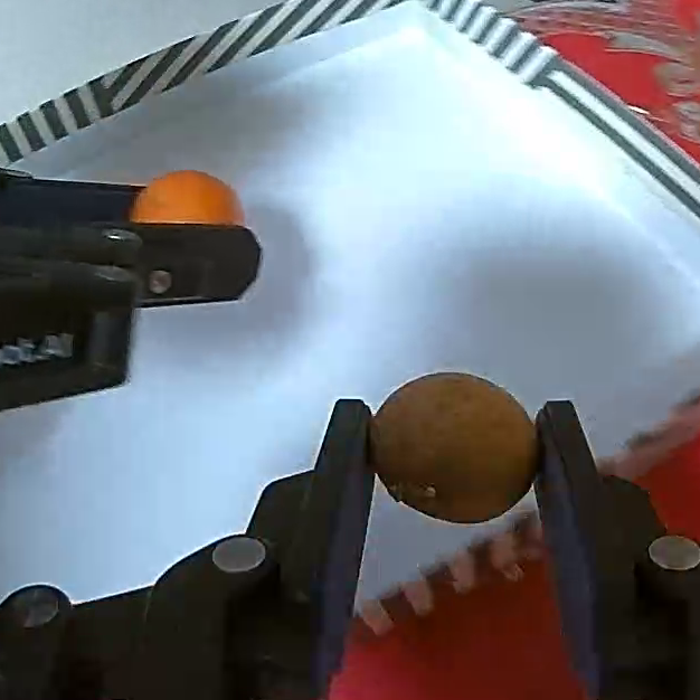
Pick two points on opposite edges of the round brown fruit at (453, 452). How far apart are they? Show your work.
Physical size ~ 2.5 cm
Edge pixels: (453, 372), (453, 521)
Size in pixels = 521 - 372 = 149 px
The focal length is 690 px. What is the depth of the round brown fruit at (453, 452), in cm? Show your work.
Distance = focal length * physical size / size in pixels = 690 * 2.5 / 149 = 11.6 cm
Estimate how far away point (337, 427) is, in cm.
11.0
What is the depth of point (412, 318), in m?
0.208
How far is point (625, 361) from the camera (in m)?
0.193
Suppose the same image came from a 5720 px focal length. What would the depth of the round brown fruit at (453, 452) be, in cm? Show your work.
Distance = focal length * physical size / size in pixels = 5720 * 2.5 / 149 = 96.0 cm
